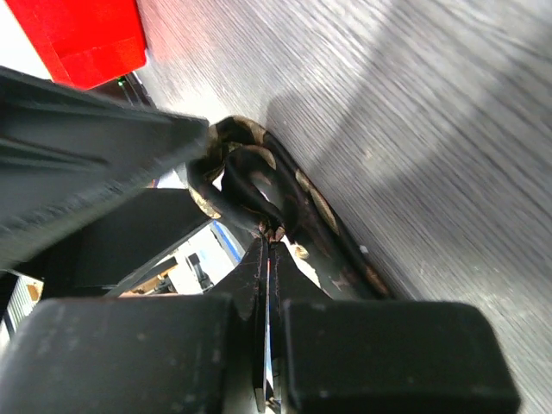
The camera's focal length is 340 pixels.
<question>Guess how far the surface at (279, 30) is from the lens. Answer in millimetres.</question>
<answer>About 115 millimeters</answer>
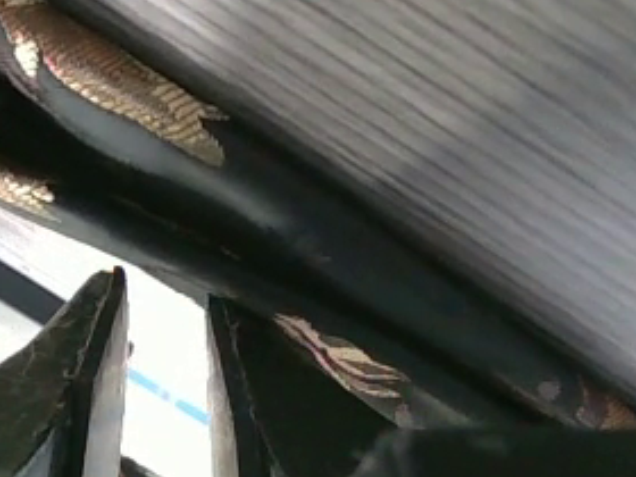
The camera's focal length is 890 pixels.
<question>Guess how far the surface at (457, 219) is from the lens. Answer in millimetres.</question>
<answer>About 93 millimeters</answer>
